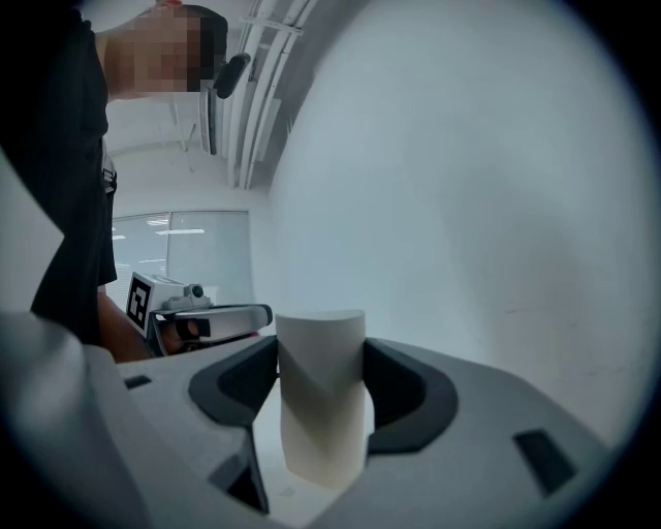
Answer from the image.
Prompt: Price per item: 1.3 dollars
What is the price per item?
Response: The price per item is 1.3 dollars.

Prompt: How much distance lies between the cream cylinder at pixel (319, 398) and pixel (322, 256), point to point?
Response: Approximately 0.804 meters.

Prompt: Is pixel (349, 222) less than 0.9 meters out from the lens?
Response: Yes.

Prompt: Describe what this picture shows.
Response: A fisheye view shows a gripper with black-tipped jaws around a cream cylindrical object, with a person in dark clothing holding another device on the left in a white room.

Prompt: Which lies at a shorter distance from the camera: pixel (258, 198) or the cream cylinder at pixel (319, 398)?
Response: The cream cylinder at pixel (319, 398).

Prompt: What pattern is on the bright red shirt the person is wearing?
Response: The shirt isn't red; it's black.

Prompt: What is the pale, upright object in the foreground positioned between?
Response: The gripper's two black-tipped jaws

